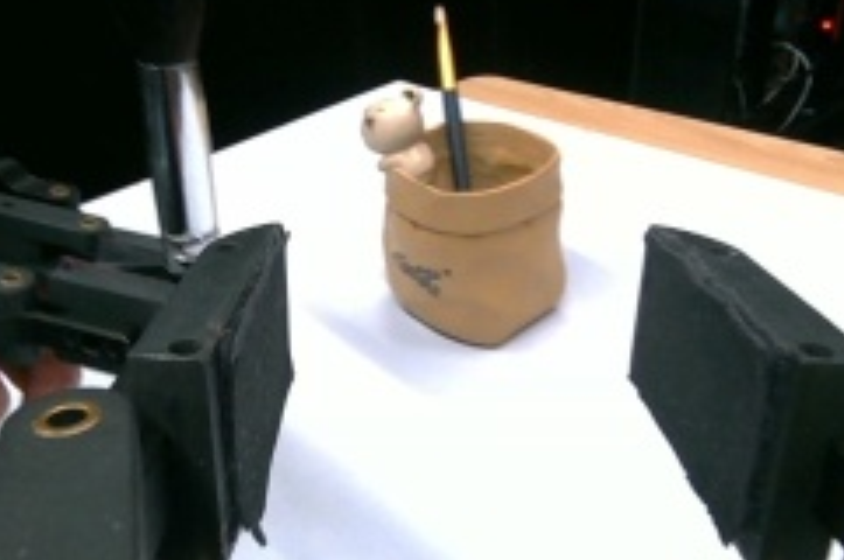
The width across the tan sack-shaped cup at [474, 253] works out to 76mm.
